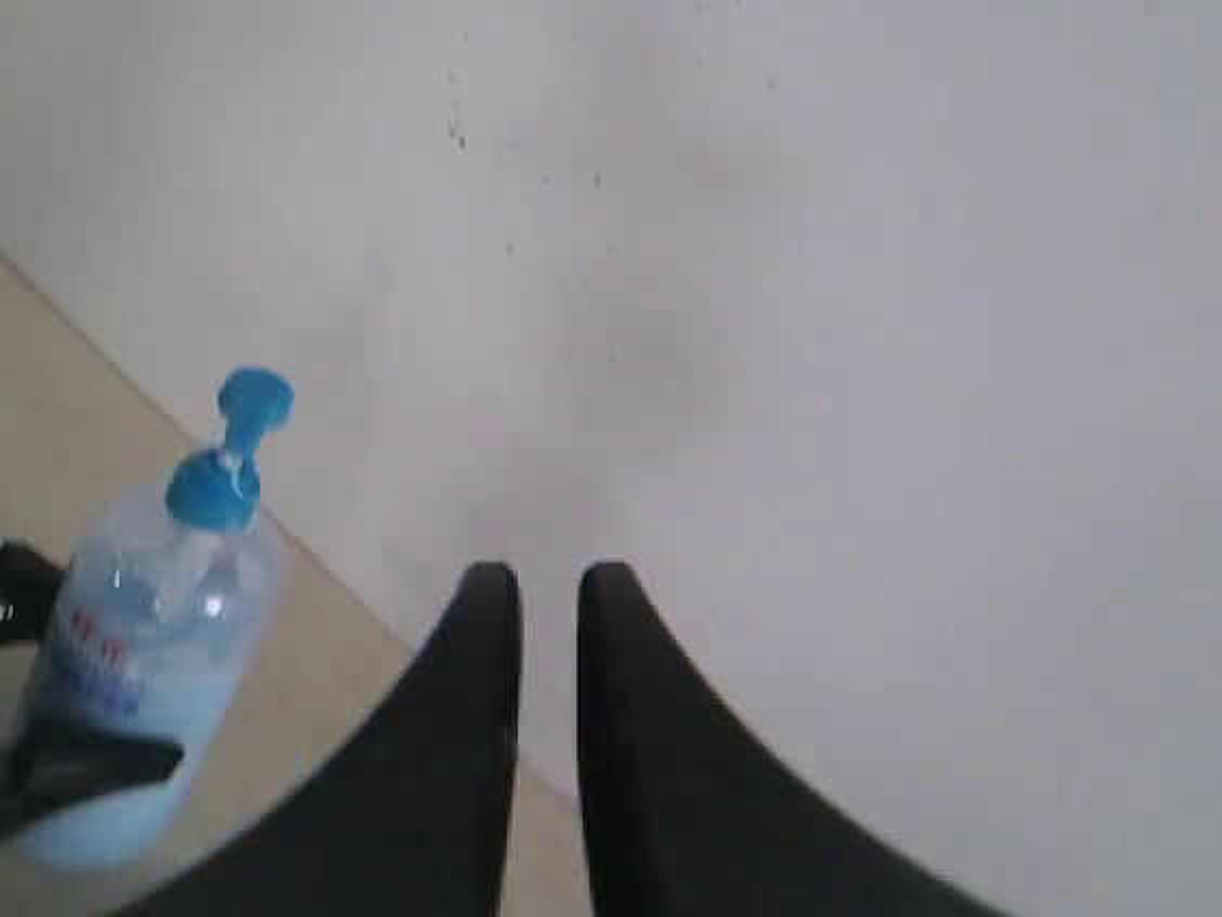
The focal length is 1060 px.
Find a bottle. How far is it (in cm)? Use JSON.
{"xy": [174, 582], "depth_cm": 43.9}
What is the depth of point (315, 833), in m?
0.07
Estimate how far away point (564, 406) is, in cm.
62.2
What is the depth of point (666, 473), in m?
0.60
